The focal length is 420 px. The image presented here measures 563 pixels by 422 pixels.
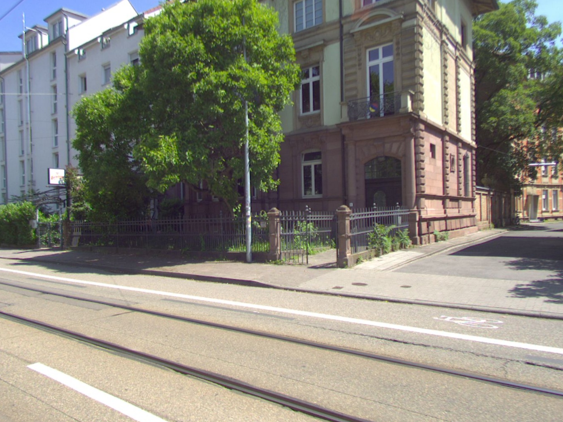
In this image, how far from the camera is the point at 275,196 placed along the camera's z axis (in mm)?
20410

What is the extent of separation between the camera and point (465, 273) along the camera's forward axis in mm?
9837

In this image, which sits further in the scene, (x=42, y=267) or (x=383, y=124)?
(x=383, y=124)

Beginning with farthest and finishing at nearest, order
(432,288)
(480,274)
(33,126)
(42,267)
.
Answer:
(33,126) → (42,267) → (480,274) → (432,288)

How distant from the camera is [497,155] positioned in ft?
120

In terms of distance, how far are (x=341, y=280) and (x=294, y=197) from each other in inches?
402

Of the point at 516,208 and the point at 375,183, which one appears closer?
the point at 375,183

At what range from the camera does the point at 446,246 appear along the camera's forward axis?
1588 cm

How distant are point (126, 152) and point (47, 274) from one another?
18.3ft

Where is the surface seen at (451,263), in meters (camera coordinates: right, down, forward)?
(4.33, 1.32, 11.08)

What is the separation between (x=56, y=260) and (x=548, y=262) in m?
16.5

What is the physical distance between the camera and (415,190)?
16.4 meters

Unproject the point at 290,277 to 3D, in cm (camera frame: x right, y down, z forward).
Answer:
(20, 160, 1038)

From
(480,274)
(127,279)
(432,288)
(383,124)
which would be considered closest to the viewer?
(432,288)

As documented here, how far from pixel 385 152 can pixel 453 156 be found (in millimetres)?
5442

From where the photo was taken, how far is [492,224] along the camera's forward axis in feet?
94.9

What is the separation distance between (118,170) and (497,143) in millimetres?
31340

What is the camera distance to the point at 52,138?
33.3 m

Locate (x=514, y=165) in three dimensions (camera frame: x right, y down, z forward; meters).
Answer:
(18.38, -3.52, 34.60)

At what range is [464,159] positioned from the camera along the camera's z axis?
23625mm

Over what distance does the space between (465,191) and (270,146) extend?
14114 mm

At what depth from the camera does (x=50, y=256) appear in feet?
58.0
